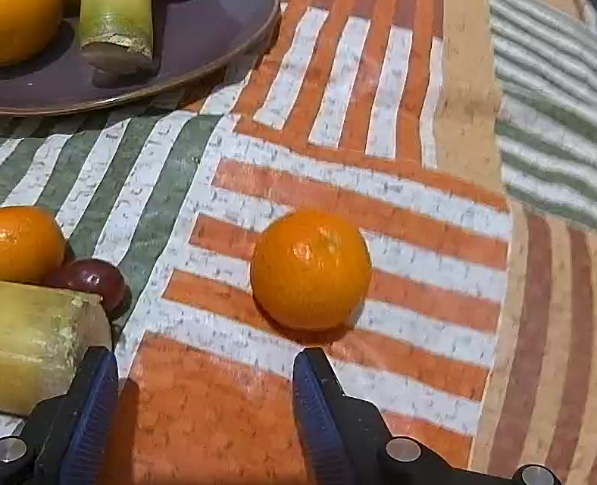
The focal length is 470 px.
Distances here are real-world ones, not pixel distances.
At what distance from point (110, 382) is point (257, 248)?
0.06m

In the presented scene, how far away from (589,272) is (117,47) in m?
0.22

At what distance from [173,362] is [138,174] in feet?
0.24

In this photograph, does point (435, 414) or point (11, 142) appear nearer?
point (435, 414)

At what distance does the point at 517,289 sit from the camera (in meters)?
0.16

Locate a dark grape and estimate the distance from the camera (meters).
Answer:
(95,280), 0.133 meters

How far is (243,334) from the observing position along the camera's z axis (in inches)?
5.66

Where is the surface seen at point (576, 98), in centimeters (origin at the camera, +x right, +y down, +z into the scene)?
(18.4, -9.0, 25.4)

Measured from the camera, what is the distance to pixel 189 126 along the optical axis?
17.8 centimetres

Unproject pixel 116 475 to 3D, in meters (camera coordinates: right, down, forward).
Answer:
(-0.044, 0.061, 0.103)

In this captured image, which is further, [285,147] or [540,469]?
[285,147]

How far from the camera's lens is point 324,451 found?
8.9 cm

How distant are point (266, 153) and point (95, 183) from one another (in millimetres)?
67

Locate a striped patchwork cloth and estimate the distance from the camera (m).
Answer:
(367,125), 0.206 m

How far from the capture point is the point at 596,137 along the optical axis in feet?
0.75

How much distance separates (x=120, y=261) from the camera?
15.2cm

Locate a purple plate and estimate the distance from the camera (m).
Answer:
[216, 4], 0.241 m

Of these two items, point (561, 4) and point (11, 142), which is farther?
point (561, 4)

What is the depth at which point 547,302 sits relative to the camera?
16.3 centimetres

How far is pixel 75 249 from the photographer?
15.2cm
